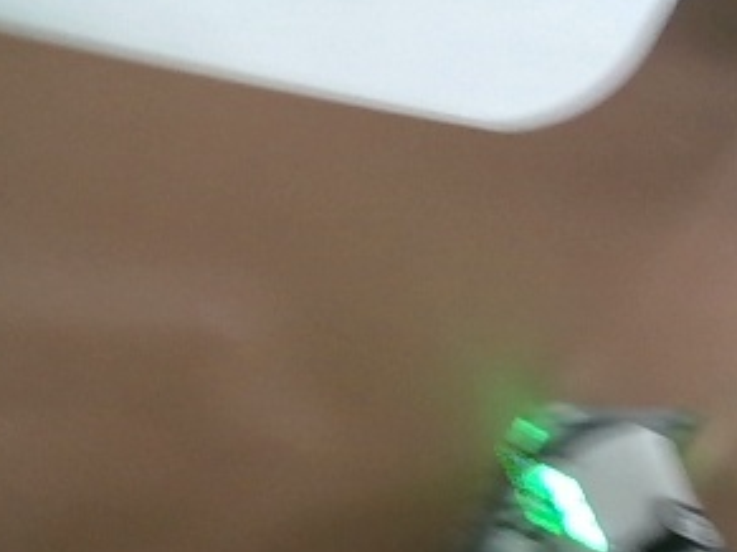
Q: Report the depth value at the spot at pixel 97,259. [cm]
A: Roughly 61.8 centimeters from the viewpoint.
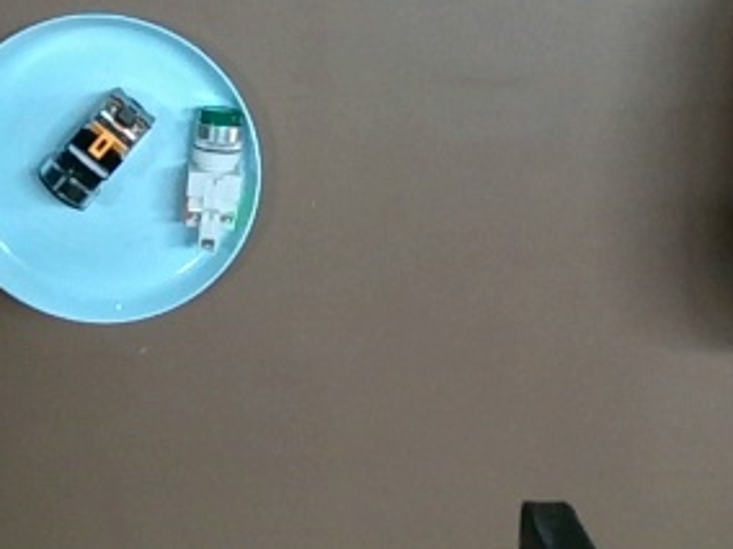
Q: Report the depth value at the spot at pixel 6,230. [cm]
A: Roughly 58.1 centimeters from the viewpoint.
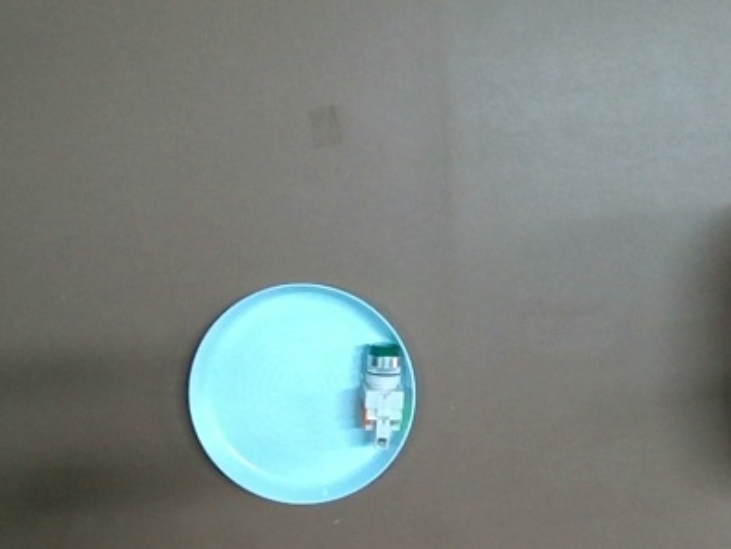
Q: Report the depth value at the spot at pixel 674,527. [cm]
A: Roughly 61.7 centimeters from the viewpoint.
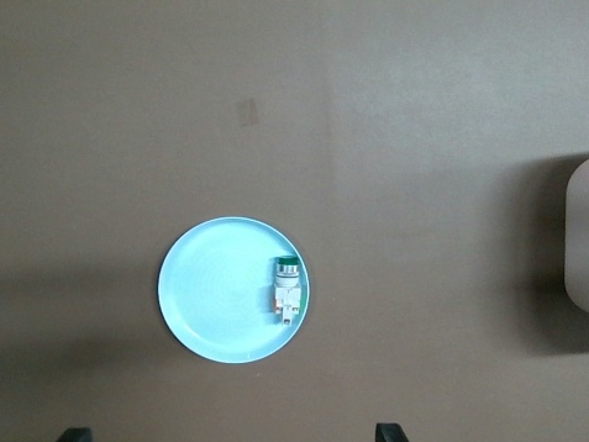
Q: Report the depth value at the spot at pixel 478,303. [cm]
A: Roughly 61.9 centimeters from the viewpoint.
